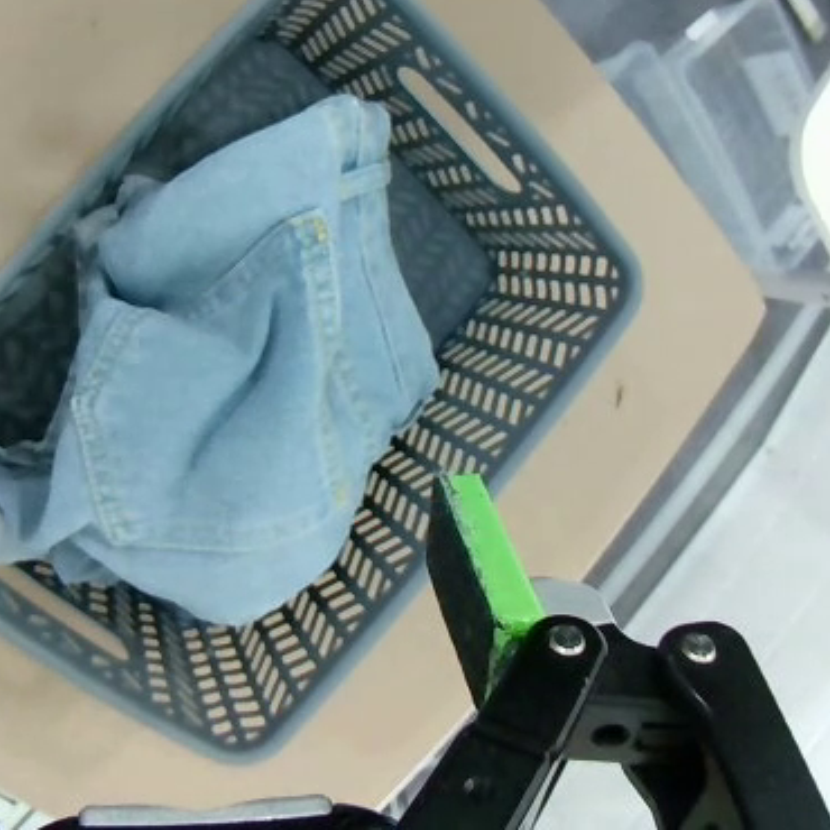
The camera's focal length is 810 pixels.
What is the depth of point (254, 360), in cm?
30.7
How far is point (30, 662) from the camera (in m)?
0.412
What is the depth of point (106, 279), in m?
0.329
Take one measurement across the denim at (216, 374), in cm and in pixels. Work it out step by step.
Actual size ≈ 26.9 cm
Endpoints: (87, 580), (383, 111)
Apparent size = √((383 - 87)² + (580 - 111)²) = 555 px
